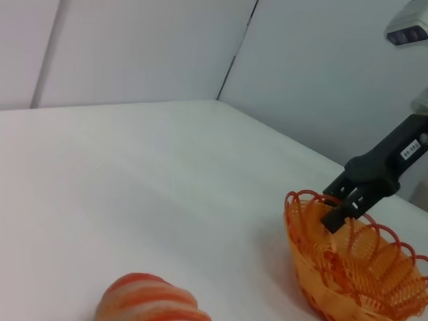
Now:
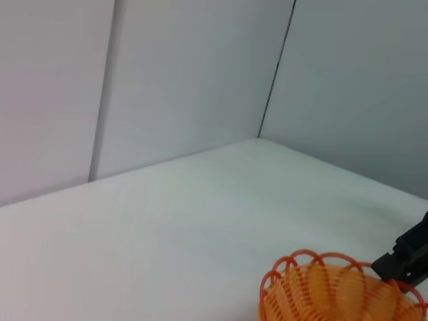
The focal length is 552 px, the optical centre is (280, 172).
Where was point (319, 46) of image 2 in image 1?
[290, 15]
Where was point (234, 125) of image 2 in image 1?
[194, 81]
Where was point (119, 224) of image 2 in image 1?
[57, 153]
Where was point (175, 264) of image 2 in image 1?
[112, 199]
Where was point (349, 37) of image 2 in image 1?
[321, 10]
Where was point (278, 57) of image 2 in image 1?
[248, 20]
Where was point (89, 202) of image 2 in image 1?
[28, 127]
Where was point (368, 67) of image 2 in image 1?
[336, 44]
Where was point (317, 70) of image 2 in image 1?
[285, 39]
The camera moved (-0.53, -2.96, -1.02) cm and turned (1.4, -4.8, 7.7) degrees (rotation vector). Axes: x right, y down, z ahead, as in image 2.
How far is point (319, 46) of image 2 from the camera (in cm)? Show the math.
Match in image 1: (290, 15)
Lens distortion: small
Without the rotation = (290, 15) rotated by (-1.4, 4.8, -7.7) degrees = (316, 26)
Disparity in y = 26 - 46 = -20 px
Pixels from centre = 26 - 172 = -146 px
Depth = (focal length · move down - pixels from centre · move ahead) / disparity = (552 · (-2.96) - (-146) · (-1.02)) / (-20) = (-1633.92 - 148.92) / (-20) = -1782.84 / (-20) = 89.1 cm
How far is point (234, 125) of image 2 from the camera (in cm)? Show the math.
Match in image 1: (194, 81)
Lens distortion: small
Without the rotation = (194, 81) rotated by (-1.4, 4.8, -7.7) degrees = (231, 105)
Disparity in y = 105 - 125 = -20 px
Pixels from centre = 105 - 172 = -67 px
Depth = (focal length · move down - pixels from centre · move ahead) / disparity = (552 · (-2.96) - (-67) · (-1.02)) / (-20) = (-1633.92 - 68.34) / (-20) = -1702.26 / (-20) = 85.1 cm
